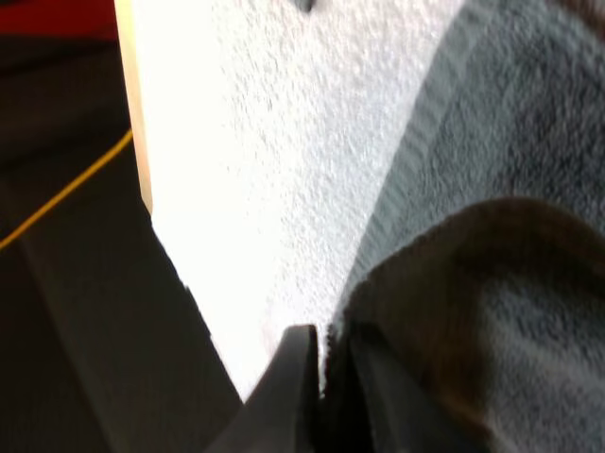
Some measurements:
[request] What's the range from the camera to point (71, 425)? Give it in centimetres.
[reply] 102.9
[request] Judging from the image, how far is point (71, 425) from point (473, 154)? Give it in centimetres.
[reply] 102.3
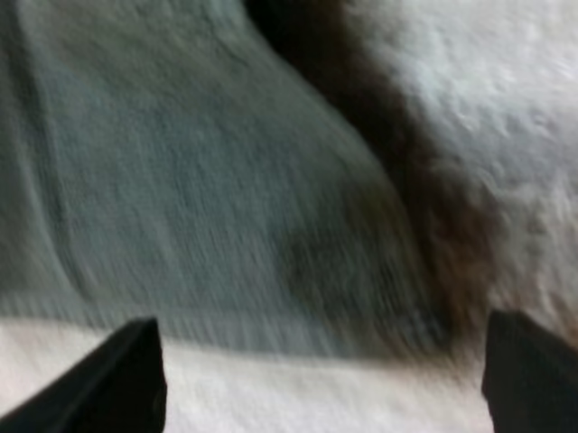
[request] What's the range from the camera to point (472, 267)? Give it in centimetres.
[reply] 13.4
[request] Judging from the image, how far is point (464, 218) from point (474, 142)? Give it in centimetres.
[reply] 1.8
